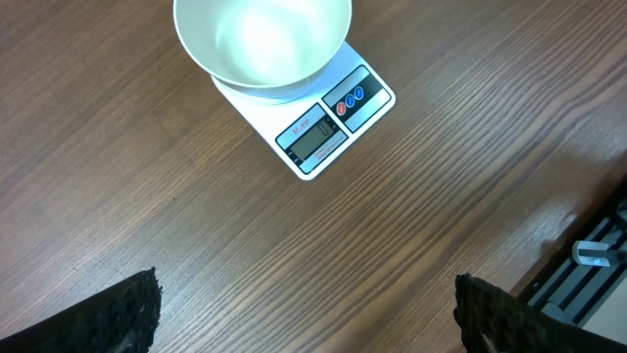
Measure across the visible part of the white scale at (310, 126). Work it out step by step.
Physical span ≈ 15.1 cm
Edge pixels: (260, 133), (352, 48)
Span in the image = √((352 − 260)² + (133 − 48)²) = 125 px
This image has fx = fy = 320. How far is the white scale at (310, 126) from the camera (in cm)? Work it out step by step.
Distance from the camera = focal length × physical span ÷ span in the image = 320 × 15.1 ÷ 125 = 38.7 cm
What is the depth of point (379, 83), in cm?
37.9
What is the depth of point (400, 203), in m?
0.377
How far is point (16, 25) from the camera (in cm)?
39.5
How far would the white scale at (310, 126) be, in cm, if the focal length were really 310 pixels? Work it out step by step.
Distance from the camera = focal length × physical span ÷ span in the image = 310 × 15.1 ÷ 125 = 37.4 cm
